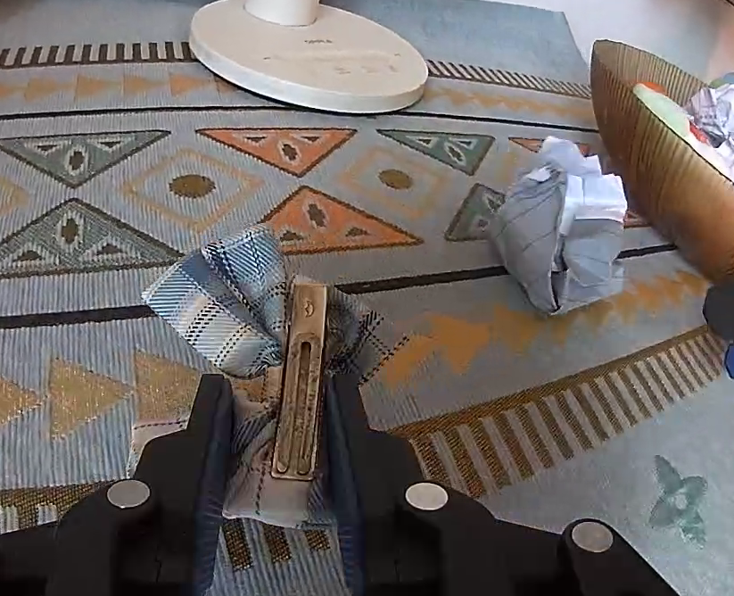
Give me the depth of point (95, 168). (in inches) Around 8.2in
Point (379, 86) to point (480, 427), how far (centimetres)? Around 20.8cm
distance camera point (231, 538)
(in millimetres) Around 131mm
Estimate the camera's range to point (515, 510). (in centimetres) Around 16.3cm
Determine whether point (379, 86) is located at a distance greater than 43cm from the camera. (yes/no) No
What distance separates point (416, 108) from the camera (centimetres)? Around 33.3cm
